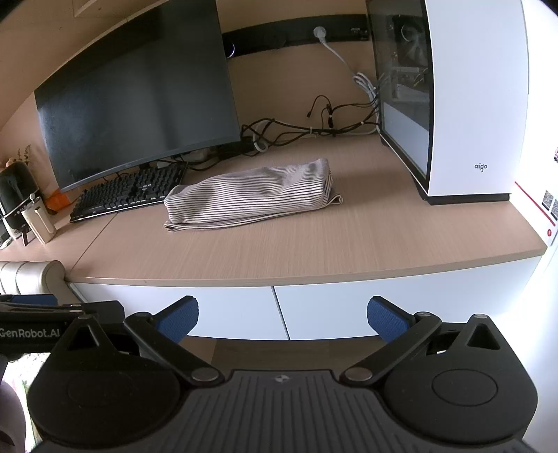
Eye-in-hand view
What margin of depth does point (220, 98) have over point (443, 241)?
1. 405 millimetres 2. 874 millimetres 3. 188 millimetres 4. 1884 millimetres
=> 3
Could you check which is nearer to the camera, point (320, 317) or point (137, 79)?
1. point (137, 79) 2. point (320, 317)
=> 2
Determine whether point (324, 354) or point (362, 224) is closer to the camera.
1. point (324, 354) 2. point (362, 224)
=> 2
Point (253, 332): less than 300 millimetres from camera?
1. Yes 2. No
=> 2
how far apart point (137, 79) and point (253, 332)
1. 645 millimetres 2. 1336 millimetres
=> 1
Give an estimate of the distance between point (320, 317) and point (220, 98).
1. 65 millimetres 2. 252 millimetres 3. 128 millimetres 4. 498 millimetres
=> 4
